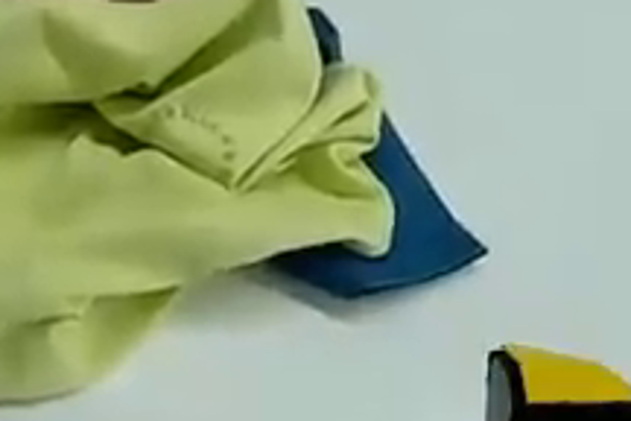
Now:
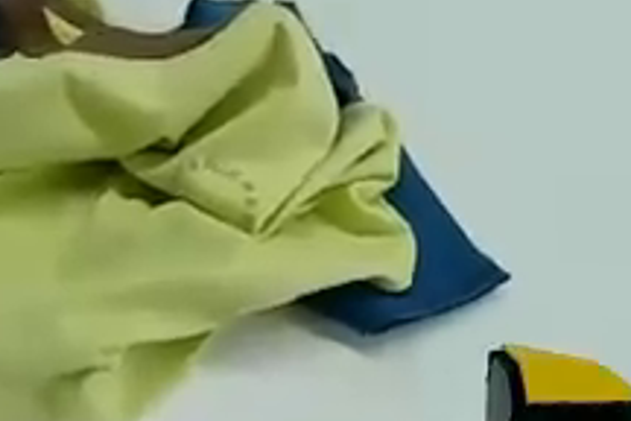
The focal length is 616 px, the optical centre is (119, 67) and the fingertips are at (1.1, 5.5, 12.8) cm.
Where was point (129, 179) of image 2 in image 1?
[103, 125]
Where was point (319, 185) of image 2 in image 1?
[299, 143]
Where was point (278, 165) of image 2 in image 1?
[258, 119]
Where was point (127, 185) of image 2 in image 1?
[100, 131]
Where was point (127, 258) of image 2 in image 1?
[98, 207]
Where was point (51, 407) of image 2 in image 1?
[15, 357]
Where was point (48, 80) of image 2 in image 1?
[24, 18]
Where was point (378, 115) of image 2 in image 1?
[361, 76]
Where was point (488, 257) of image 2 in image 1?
[466, 229]
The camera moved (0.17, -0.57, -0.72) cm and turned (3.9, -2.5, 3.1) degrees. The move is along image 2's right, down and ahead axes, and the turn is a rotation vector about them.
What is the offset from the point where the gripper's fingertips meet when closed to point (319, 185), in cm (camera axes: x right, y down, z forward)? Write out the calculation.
Match in image 1: (299, 143)
Lens distortion: too large to triangulate
Depth by eye ~ 21.3 cm
Right of the camera ~ 7.3 cm
Down from the camera ~ 4.3 cm
Offset = (right, down, depth) - fingertips = (7.3, 4.3, 21.3) - (1.1, 5.5, 12.8) = (6.2, -1.2, 8.5) cm
Between the fingers? no
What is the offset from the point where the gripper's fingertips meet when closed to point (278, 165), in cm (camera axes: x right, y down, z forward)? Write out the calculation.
Match in image 1: (258, 119)
Lens distortion: too large to triangulate
Depth by eye ~ 21.1 cm
Right of the camera ~ 5.6 cm
Down from the camera ~ 3.5 cm
Offset = (right, down, depth) - fingertips = (5.6, 3.5, 21.1) - (1.1, 5.5, 12.8) = (4.5, -2.0, 8.3) cm
Between the fingers? no
